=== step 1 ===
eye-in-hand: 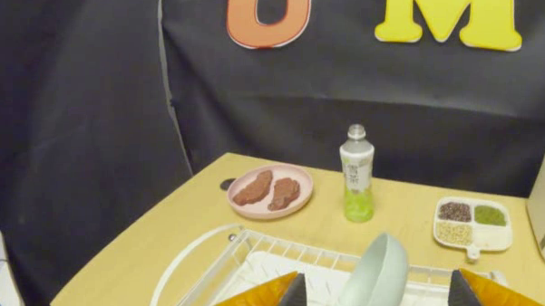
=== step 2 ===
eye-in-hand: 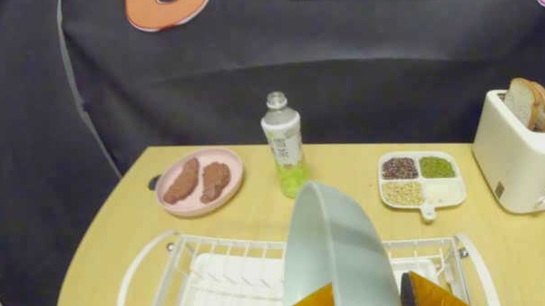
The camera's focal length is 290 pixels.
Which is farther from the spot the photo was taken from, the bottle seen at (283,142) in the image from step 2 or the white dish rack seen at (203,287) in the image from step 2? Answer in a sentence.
It's the bottle.

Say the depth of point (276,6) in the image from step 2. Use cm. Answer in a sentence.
I'd say 58.2 cm.

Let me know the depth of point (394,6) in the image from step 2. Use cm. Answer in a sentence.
Point (394,6) in the image from step 2 sits about 51.3 cm away.

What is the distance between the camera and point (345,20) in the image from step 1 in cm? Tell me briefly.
Depth: 64.0 cm.

